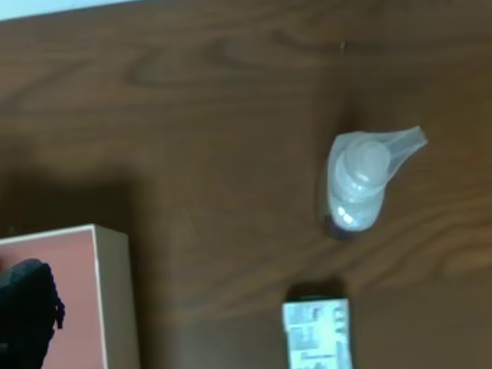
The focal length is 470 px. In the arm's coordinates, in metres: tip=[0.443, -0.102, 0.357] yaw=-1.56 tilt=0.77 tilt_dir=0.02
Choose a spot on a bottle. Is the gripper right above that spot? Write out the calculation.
Bottle: pixel (370, 154)
Spot straight below the gripper: (275, 299)
Error right in the picture ≈ 0.062 m
Error up in the picture ≈ 0.092 m
Picture right, in the arm's axes = (cos(yaw), sin(yaw)) = (cos(-1.56), sin(-1.56)) = (0.011, -1.000)
Picture up, in the arm's axes = (-sin(yaw), cos(yaw)) = (1.000, 0.011)
Move = error right × picture right + error up × picture up = 0.062 × (0.011, -1.000) + 0.092 × (1.000, 0.011) = (0.093, -0.061) m
New position = tip + move = (0.443, -0.102) + (0.093, -0.061) = (0.536, -0.163) m
Length of the move = √(0.093² + (-0.061)²) = 0.111 m
Lined up (within 0.02 m)? 0.111 ≥ 0.02, so no
